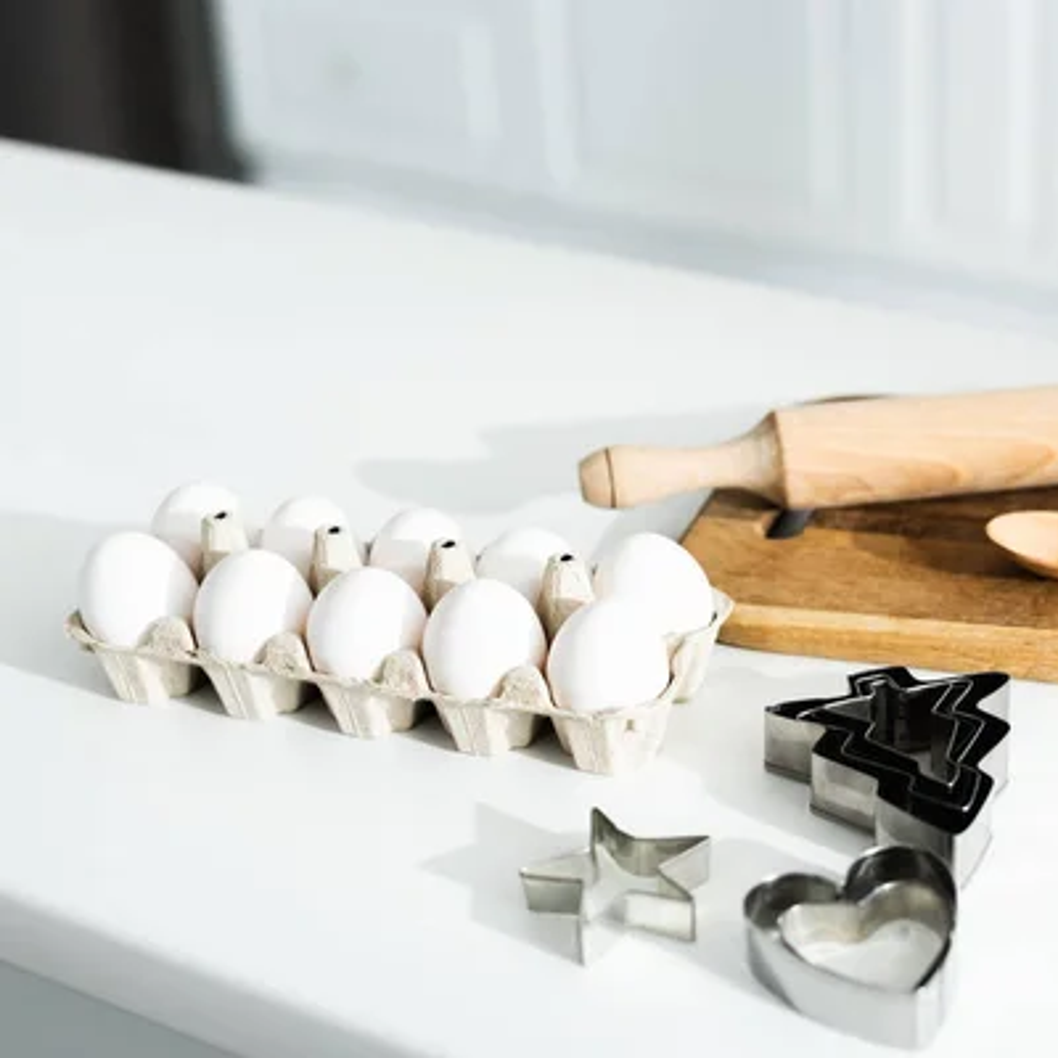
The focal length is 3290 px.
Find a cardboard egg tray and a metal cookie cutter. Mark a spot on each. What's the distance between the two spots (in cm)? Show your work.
Cardboard egg tray: at (406, 670), depth ~ 123.1 cm
Metal cookie cutter: at (903, 757), depth ~ 118.9 cm
Offset across the image ~ 18.7 cm
Depth offset = 123.1 - 118.9 = 4.2 cm
Total distance = sqrt(offset across the image**2 + depth offset**2) = sqrt(18.7**2 + 4.2**2) = 19.2 cm
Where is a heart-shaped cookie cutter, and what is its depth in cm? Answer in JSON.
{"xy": [853, 924], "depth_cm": 114.3}
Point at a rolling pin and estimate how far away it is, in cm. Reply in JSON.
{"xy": [1024, 437], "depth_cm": 142.5}
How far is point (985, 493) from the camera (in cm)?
143.5
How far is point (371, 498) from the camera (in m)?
1.472
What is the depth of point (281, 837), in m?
1.203
